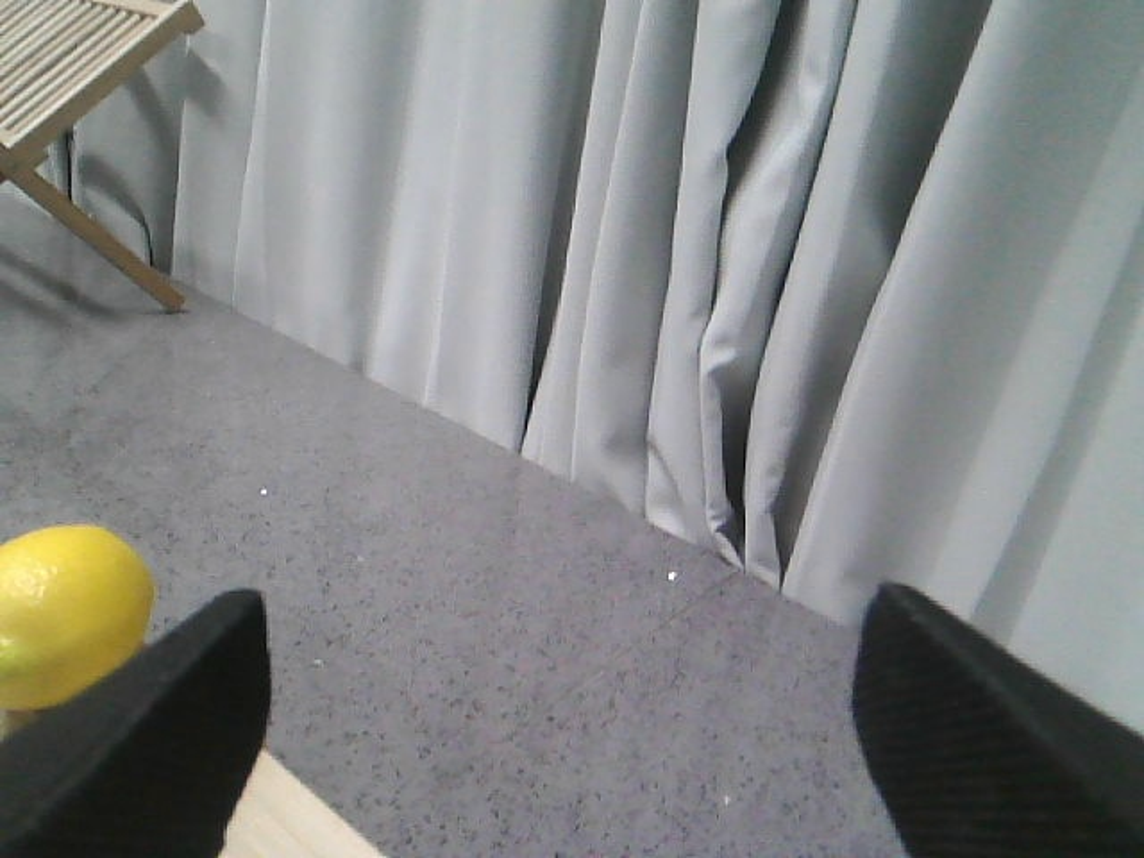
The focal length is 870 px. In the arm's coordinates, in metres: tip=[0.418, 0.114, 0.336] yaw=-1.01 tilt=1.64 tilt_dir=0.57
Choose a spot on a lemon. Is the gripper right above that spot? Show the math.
Lemon: at (77, 588)
Spot straight below the gripper: below the image
Gap right in the image ≈ -0.165 m
Gap up in the image ≈ 0.187 m
Image right, in the arm's axes = (cos(yaw), sin(yaw)) = (cos(-1.01), sin(-1.01)) = (0.532, -0.847)
Image up, in the arm's axes = (-sin(yaw), cos(yaw)) = (0.847, 0.532)
Move = gap right * image right + gap up * image up = -0.165 * (0.532, -0.847) + 0.187 * (0.847, 0.532) = (0.071, 0.239) m
Goal = tip + move = (0.418, 0.114) + (0.071, 0.239) = (0.489, 0.353) m
Distance to move = sqrt(0.071^2 + 0.239^2) = 0.249 m
Lined up (within 0.02 m)? 0.249 >= 0.02, so no
